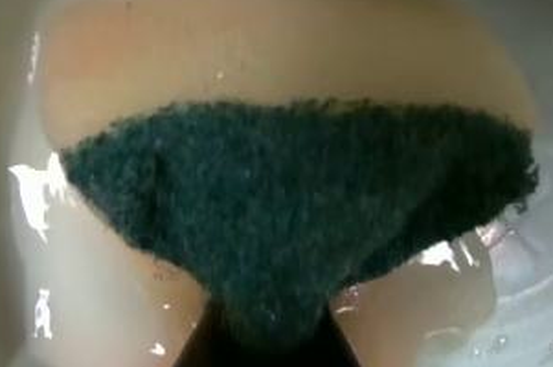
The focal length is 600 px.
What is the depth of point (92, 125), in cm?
8.1
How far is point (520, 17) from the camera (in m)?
0.091
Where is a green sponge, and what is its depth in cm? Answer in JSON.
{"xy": [403, 186], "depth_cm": 8.9}
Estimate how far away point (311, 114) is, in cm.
8.4
